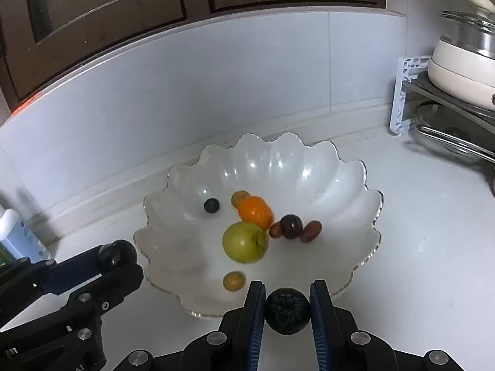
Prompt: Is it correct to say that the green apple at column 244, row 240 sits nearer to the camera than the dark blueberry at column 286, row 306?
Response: no

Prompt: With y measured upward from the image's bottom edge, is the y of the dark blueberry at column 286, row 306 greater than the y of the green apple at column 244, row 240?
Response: no

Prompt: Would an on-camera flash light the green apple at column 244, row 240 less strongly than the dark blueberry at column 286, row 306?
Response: yes

